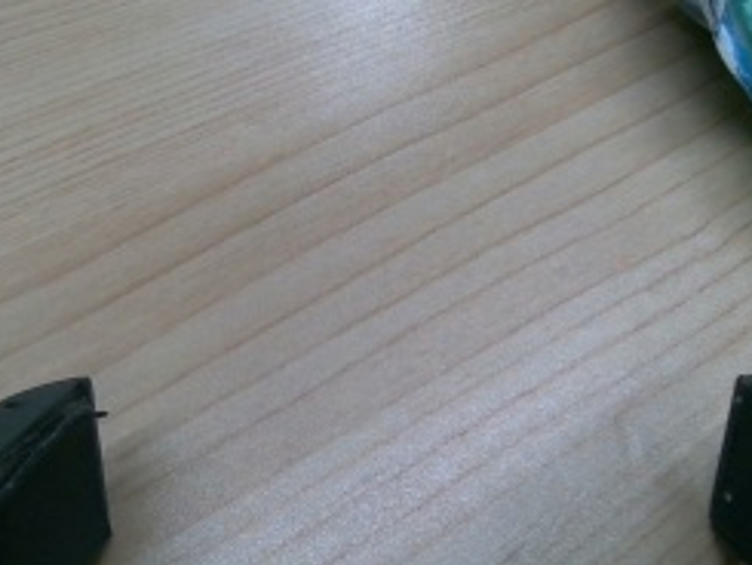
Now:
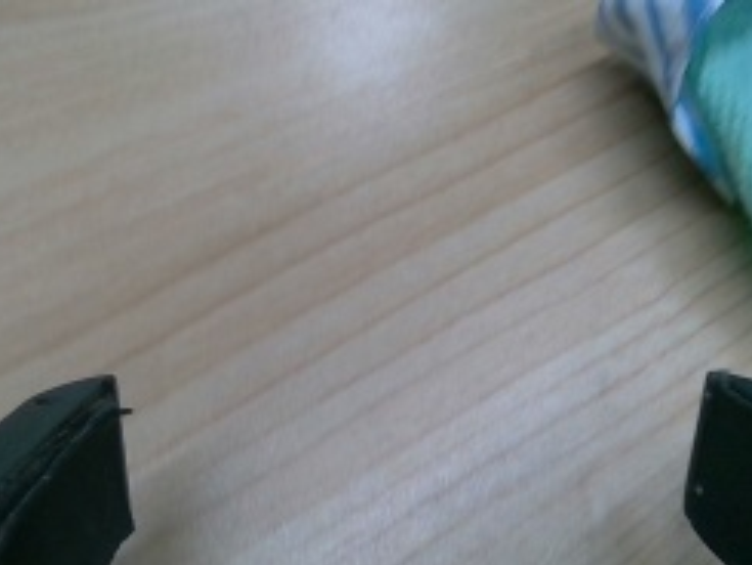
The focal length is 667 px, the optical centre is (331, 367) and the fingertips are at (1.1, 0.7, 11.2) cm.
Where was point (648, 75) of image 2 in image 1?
[685, 3]
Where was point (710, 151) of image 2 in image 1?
out of view
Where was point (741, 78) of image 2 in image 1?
out of view
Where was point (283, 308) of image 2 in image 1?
[297, 239]
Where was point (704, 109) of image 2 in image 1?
[750, 26]
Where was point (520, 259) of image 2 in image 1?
[550, 189]
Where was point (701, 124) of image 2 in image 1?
[746, 44]
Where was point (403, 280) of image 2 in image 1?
[425, 211]
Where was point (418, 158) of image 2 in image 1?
[441, 86]
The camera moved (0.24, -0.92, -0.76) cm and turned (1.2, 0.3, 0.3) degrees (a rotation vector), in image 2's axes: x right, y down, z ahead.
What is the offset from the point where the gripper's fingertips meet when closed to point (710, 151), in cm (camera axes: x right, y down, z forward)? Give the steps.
Match in image 1: out of view, so can't triangulate
Estimated depth ≈ 12.8 cm
Right of the camera = (x - centre x) × depth / focal length = (710 - 331) × 12.8 / 667 = 7.3 cm
Down from the camera = (y - centre y) × depth / focal length = (151 - 367) × 12.8 / 667 = -4.1 cm
Offset = (right, down, depth) - fingertips = (7.3, -4.1, 12.8) - (1.1, 0.7, 11.2) = (6.2, -4.8, 1.6) cm
Would the fingertips close on that exact spot? no
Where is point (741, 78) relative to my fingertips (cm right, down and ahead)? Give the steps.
Match in image 1: out of view, so can't triangulate
Estimated depth ≈ 13.1 cm
Right of the camera = (x - centre x) × depth / focal length = (741 - 331) × 13.1 / 667 = 8.1 cm
Down from the camera = (y - centre y) × depth / focal length = (78 - 367) × 13.1 / 667 = -5.7 cm
Offset = (right, down, depth) - fingertips = (8.1, -5.7, 13.1) - (1.1, 0.7, 11.2) = (7.0, -6.4, 1.9) cm
Would the fingertips close on that exact spot? no
